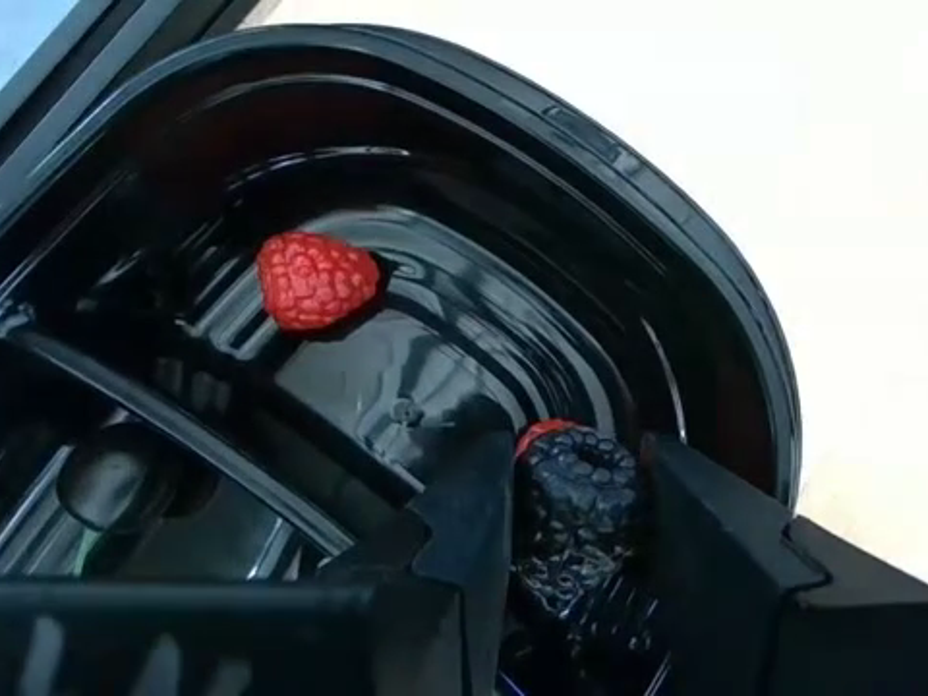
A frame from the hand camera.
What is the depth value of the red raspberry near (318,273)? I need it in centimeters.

It's roughly 13.9 centimeters from the lens.

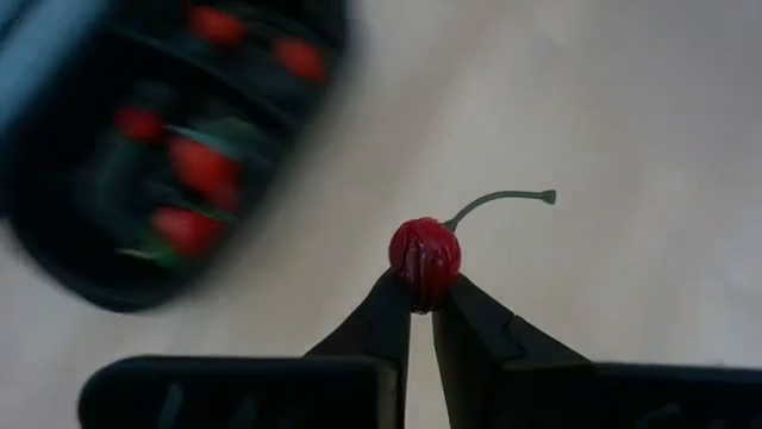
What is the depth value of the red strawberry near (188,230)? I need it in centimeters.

It's roughly 21.9 centimeters from the lens.

